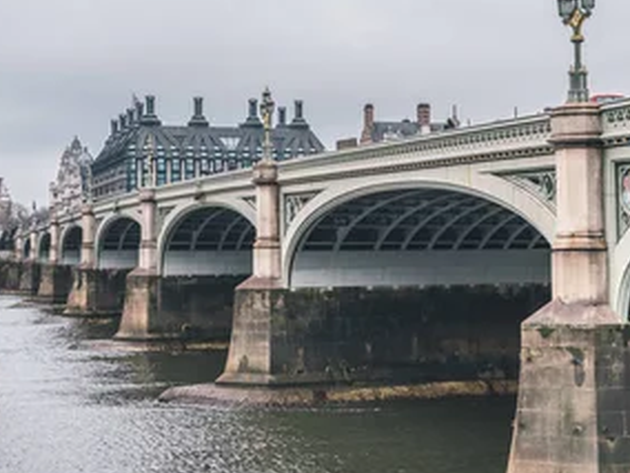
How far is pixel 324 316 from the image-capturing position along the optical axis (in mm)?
43287

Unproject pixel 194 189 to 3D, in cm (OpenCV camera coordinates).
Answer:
(-564, -218, 5614)

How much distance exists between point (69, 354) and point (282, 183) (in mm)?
21969

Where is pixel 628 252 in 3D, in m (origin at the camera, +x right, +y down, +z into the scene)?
(6.04, 0.30, 22.92)

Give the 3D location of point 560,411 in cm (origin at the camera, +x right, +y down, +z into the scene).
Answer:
(462, 330, 2254)

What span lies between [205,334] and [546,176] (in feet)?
128

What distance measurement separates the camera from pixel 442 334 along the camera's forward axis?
44092 millimetres

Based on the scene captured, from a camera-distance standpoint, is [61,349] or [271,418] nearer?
[271,418]

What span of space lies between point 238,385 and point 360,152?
35.6 feet

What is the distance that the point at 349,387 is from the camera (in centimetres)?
4277

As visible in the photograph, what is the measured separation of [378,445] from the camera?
33.5m

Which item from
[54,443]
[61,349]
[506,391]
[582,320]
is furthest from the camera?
[61,349]

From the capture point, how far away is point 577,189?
78.0ft

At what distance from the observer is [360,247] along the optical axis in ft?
147

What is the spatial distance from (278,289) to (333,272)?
2432 mm

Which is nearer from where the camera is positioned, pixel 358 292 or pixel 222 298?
pixel 358 292

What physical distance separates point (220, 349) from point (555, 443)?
40514 millimetres

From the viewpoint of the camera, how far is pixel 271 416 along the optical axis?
1527 inches

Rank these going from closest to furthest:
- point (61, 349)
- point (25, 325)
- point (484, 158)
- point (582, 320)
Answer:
point (582, 320)
point (484, 158)
point (61, 349)
point (25, 325)

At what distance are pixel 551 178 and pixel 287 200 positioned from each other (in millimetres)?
18550

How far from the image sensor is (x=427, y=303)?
4426 centimetres

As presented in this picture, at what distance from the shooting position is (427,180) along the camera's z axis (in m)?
32.4
